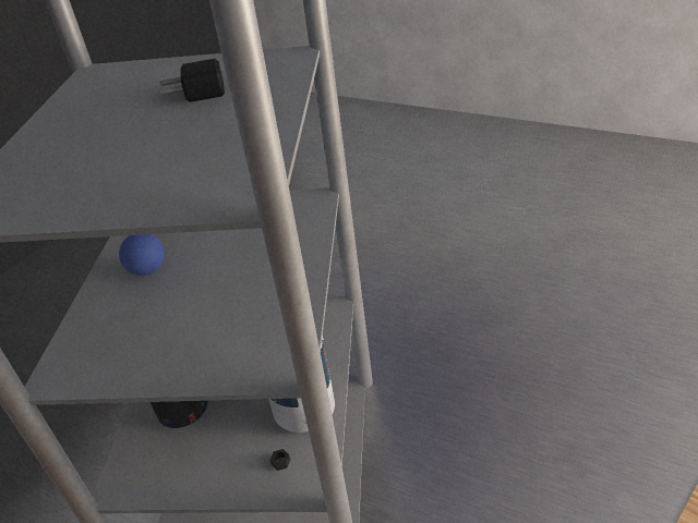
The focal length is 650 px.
Estimate the real-world distance between the nut seen at (278, 455) and point (293, 432). In millimeters, please. Return JSON. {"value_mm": 28}
Tell me the distance between the camera and the charger seen at (197, 81). In millimeters, please. Return JSON. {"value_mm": 515}
What's the camera depth reading for point (177, 280)? In millimeters, please. Return JSON. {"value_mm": 597}
Estimate depth: the ball seen at (141, 254). In millimeters, please. Return JSON. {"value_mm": 582}
